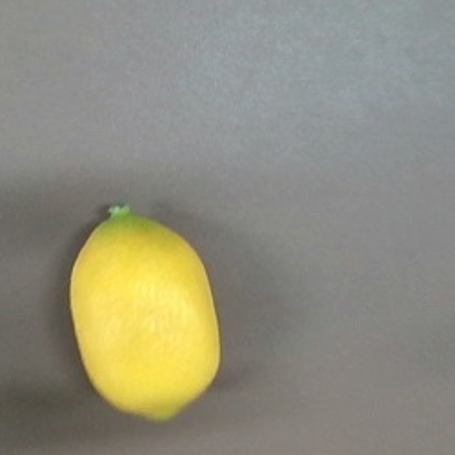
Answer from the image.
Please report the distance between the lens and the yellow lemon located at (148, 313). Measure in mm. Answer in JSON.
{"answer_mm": 276}
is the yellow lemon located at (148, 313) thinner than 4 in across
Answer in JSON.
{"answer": true}
